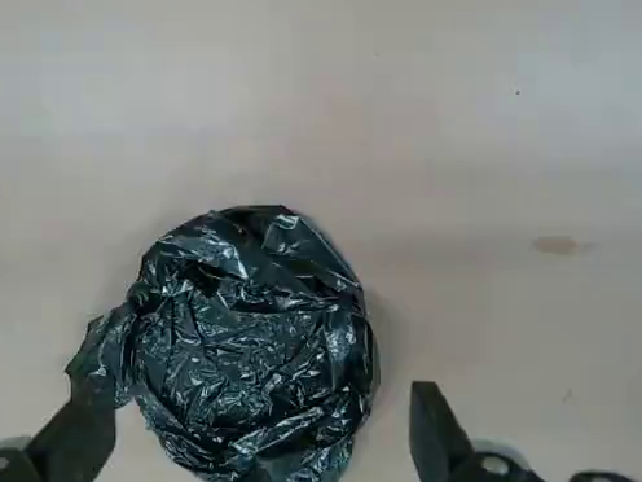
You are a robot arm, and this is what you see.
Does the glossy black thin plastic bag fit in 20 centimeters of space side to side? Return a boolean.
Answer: false
